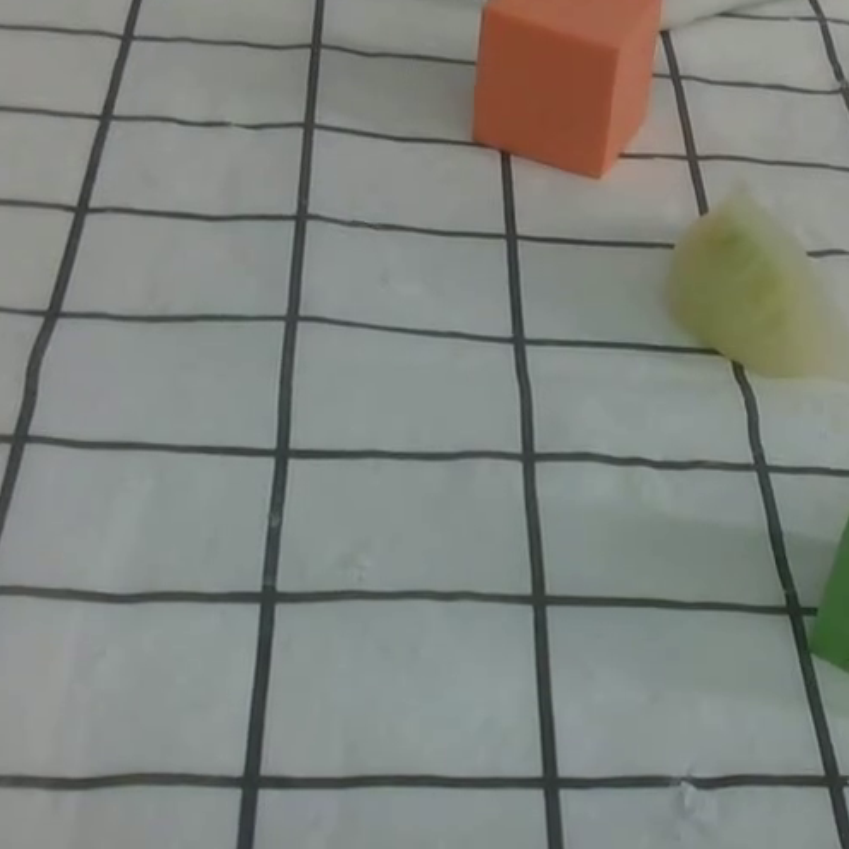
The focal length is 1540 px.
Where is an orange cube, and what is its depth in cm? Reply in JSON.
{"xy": [572, 14], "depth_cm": 36.8}
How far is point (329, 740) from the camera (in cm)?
25.2
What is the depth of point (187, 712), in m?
0.253
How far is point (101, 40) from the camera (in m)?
0.401
